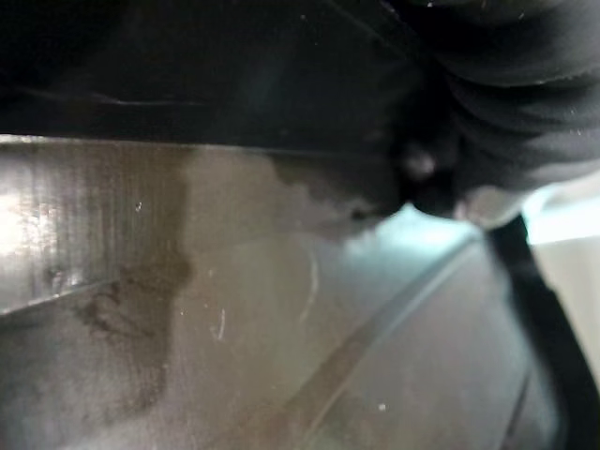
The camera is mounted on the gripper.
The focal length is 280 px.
Q1. At what distance from the camera does the spot at pixel x=52, y=253 appear? Give it in cm. Round it.
A1. The depth is 5 centimetres.

Q2. Give the 3D distance separating the spot at pixel x=82, y=193 and the spot at pixel x=163, y=157. Give it in cm. Round it.
A2. Just about 2 centimetres.

Q3. please estimate depth for the spot at pixel x=52, y=156
Give it in cm. Round it.
A3. Looks like 5 centimetres.

Q4. Compute the depth of the spot at pixel x=166, y=14 in camera coordinates. Give it in cm. Round it.
A4. It's roughly 4 centimetres from the lens.

Q5. Give the depth of the spot at pixel x=82, y=193 relative to the camera. Give it in cm. Round it.
A5. I'd estimate 5 centimetres.

Q6. Tell me the distance from the viewpoint to the spot at pixel x=163, y=157. Give it in cm. Round it.
A6. About 6 centimetres from the camera.

Q7. What depth does the camera see the spot at pixel x=198, y=302 at? Give it in cm. Round it.
A7. I'd say 7 centimetres.

